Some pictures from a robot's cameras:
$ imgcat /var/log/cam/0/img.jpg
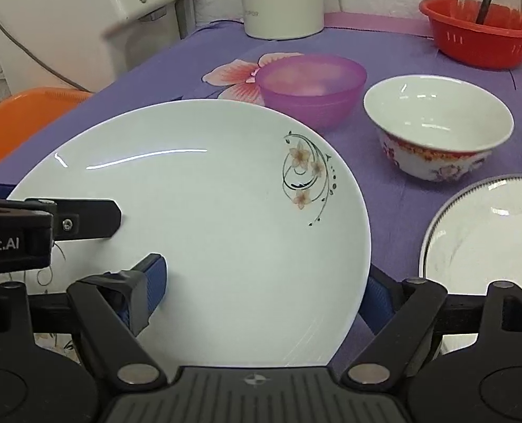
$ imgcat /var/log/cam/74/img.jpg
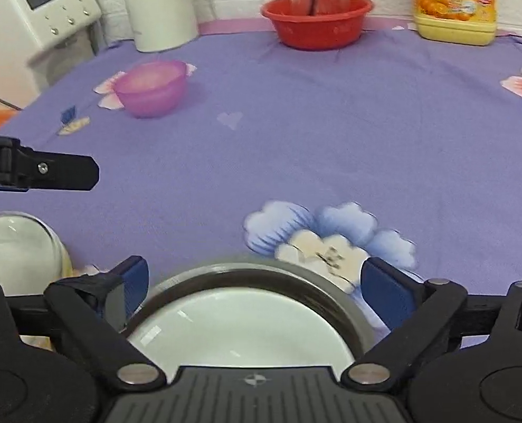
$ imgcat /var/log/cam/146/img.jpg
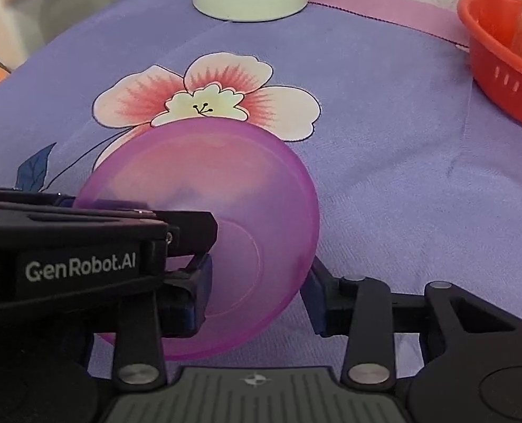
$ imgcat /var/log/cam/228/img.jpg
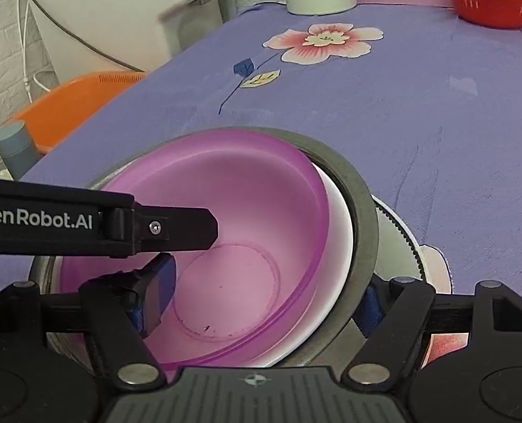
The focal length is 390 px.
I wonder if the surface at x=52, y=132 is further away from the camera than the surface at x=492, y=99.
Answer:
yes
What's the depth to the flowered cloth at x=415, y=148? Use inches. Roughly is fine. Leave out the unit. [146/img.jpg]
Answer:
10
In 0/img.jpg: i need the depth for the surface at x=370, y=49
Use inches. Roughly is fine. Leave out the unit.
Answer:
19
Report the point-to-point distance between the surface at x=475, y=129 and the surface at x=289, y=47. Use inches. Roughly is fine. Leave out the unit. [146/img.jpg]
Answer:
7
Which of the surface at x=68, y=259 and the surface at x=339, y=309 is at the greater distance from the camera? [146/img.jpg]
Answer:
surface at x=339, y=309
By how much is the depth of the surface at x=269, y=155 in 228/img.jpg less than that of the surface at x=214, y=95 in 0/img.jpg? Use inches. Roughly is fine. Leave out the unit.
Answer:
11
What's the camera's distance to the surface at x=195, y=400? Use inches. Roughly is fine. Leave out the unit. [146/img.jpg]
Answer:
2
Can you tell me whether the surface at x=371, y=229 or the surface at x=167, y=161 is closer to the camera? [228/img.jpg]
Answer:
surface at x=371, y=229
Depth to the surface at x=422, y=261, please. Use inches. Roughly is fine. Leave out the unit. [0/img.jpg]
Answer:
7
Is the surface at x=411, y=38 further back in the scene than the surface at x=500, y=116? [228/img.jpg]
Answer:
yes
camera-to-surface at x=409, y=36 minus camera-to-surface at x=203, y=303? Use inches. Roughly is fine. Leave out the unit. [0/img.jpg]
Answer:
15
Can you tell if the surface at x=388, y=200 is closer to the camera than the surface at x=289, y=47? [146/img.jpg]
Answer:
yes
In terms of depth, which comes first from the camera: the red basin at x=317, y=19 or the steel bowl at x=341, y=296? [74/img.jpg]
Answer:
steel bowl
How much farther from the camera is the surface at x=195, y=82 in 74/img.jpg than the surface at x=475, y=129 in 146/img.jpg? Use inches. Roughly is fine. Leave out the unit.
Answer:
11
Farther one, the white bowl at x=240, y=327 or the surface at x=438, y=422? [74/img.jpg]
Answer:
white bowl at x=240, y=327
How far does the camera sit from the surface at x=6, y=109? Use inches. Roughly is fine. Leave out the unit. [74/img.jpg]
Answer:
30
